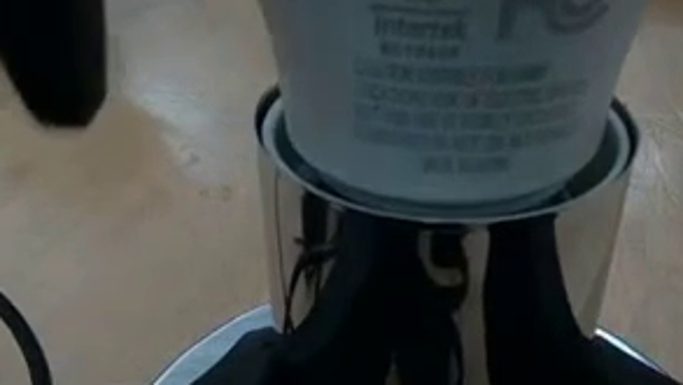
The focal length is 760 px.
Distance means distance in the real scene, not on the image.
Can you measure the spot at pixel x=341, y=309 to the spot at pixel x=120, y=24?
About 31.1 cm, straight-line.
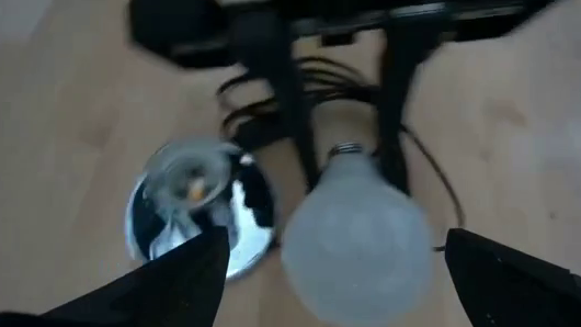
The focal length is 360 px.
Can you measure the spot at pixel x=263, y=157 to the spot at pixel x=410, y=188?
About 11.8 cm, straight-line.
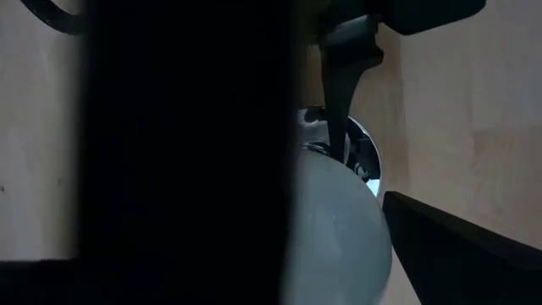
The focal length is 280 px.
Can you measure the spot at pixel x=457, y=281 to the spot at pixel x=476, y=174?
About 19.4 cm, straight-line.
